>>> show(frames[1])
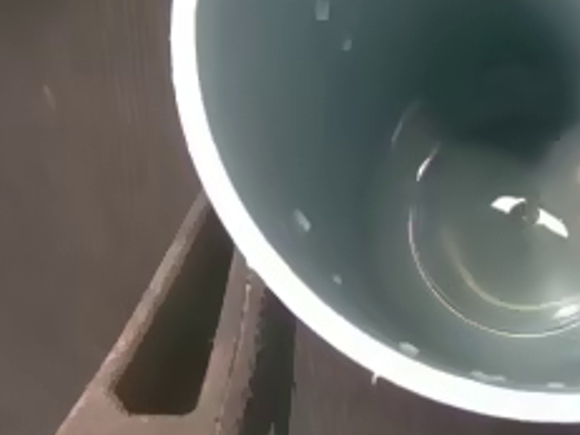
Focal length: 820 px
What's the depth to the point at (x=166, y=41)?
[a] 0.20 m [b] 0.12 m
a
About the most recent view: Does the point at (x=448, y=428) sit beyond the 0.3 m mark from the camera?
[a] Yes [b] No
b
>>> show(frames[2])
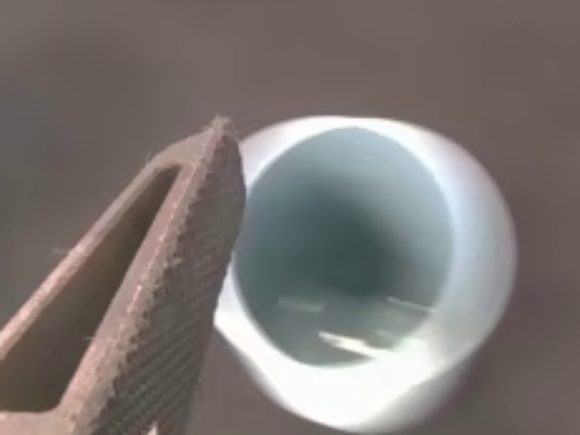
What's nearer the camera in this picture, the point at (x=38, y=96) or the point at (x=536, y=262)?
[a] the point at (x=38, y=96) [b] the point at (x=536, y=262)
b
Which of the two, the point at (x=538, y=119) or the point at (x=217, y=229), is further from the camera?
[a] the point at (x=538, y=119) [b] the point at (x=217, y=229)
a
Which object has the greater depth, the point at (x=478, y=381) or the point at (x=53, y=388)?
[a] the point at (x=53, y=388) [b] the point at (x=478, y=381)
b
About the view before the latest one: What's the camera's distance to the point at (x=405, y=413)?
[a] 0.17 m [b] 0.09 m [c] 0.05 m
a
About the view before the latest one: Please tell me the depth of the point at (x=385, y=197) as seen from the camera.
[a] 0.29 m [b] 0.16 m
b
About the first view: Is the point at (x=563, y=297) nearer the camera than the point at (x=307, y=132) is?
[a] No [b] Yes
a
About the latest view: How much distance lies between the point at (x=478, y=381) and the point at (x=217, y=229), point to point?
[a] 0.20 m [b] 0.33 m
a
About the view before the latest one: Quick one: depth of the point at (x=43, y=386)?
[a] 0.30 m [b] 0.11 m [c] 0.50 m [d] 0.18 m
d
